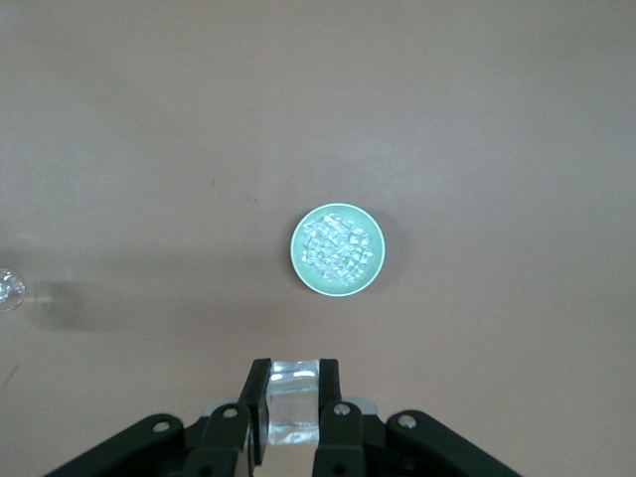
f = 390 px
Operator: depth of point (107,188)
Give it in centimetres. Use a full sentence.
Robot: From where the picture was taken, point (107,188) is about 59.3 cm away.
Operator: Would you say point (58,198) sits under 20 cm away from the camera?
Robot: No
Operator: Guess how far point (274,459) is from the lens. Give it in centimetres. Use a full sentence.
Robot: Relative to the camera, point (274,459) sits at a depth of 63.8 cm.
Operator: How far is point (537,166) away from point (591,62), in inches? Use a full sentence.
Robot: Point (537,166) and point (591,62) sit about 6.8 in from each other.
